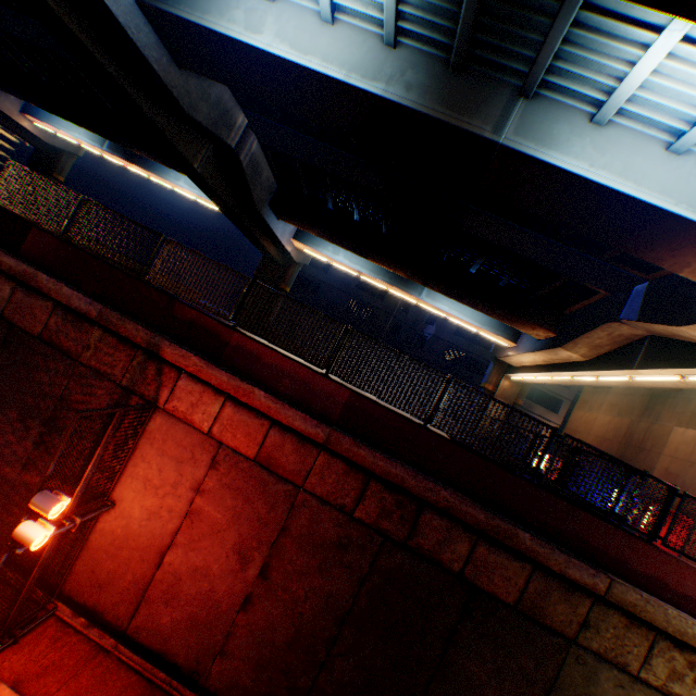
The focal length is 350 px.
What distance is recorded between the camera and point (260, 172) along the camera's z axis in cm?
1838

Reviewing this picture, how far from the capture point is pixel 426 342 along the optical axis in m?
40.2

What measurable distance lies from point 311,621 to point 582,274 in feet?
53.4

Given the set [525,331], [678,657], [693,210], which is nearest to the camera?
[678,657]

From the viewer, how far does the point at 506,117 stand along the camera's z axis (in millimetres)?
8242

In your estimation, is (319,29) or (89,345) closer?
(89,345)

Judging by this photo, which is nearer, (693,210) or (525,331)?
(693,210)

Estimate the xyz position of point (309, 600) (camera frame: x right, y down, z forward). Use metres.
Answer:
(-0.81, 5.29, 7.28)

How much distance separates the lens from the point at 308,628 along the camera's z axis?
285 inches

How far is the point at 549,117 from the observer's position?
8.15 m

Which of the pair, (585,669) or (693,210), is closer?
(585,669)

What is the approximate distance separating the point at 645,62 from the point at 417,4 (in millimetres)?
4818

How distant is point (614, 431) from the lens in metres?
20.6

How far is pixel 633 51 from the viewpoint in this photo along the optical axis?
6.59m

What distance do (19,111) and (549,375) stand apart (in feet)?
150

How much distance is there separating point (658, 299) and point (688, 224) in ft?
16.5

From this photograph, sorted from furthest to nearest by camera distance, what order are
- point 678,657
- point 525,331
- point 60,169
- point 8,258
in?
1. point 60,169
2. point 525,331
3. point 8,258
4. point 678,657

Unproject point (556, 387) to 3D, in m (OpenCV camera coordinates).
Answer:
(22.82, 4.35, 38.12)

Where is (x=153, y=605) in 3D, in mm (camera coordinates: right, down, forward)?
(-4223, 5595, 7570)

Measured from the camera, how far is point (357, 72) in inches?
343

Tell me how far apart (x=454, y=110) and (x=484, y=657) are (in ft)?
39.2

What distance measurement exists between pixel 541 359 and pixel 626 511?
15.3 m

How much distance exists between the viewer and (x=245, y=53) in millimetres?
9461
